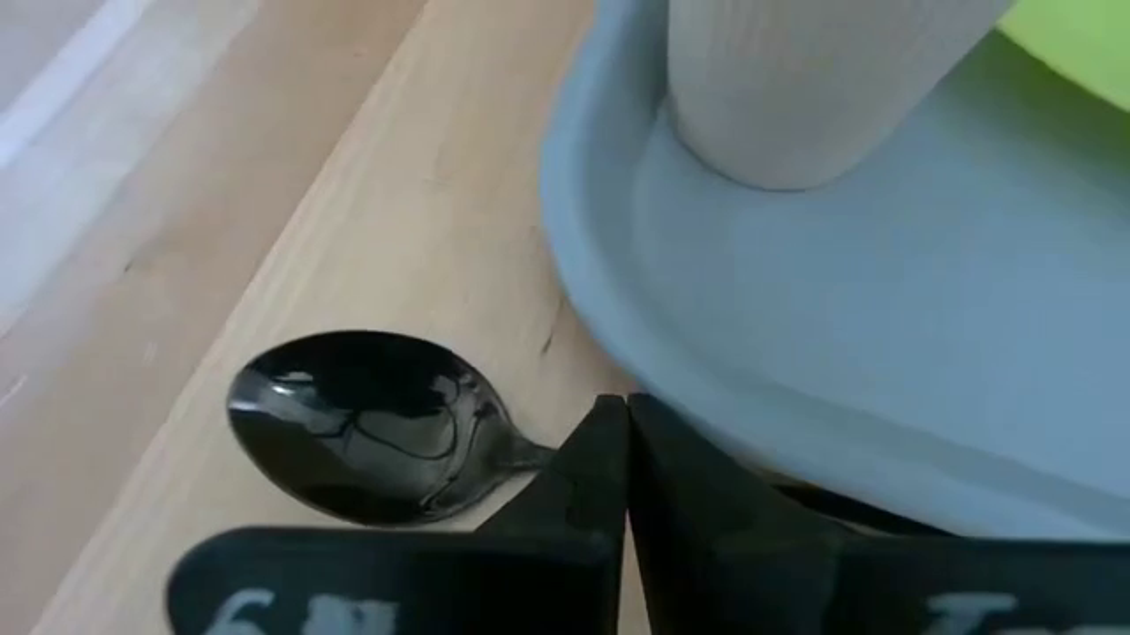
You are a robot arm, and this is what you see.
Where in the image can you see the dark spoon? If it isn't there, say "n/a".
(362, 429)

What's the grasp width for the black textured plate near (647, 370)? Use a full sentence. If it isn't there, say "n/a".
n/a

